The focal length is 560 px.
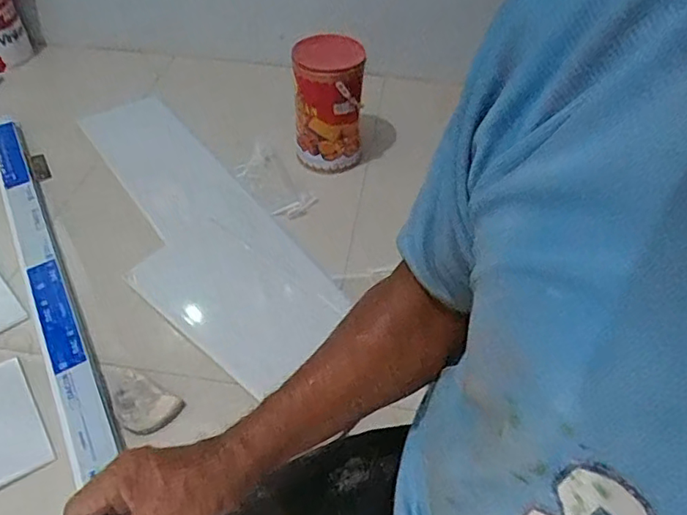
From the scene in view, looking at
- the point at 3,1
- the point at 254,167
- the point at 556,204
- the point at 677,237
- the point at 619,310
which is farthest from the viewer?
the point at 3,1

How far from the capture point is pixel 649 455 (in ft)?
0.66

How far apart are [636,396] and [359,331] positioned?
0.29 metres

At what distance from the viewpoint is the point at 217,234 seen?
1.08 metres

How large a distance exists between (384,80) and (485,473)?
1.20 metres

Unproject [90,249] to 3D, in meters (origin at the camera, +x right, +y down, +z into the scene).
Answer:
(-0.559, -0.019, 1.229)

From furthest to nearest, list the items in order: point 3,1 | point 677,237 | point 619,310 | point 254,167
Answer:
point 3,1 → point 254,167 → point 619,310 → point 677,237

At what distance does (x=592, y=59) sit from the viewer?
22.2 centimetres

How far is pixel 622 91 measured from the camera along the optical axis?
0.21m

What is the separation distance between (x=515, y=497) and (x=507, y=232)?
0.424ft

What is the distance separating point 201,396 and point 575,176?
754 millimetres

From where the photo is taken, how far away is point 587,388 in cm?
22.1

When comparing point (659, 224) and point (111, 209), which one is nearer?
point (659, 224)

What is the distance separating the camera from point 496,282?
0.882 ft

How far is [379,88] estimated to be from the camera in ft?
4.42

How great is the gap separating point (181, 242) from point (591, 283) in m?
0.94

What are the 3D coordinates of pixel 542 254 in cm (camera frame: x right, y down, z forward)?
(8.5, -0.1, 23.7)

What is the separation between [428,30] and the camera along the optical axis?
4.350 feet

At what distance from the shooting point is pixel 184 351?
1.36 m

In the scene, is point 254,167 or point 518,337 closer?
point 518,337

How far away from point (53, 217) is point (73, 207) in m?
0.05

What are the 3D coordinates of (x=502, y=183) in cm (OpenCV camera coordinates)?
(7.4, -3.4, 25.7)

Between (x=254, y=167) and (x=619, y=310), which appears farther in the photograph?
(x=254, y=167)
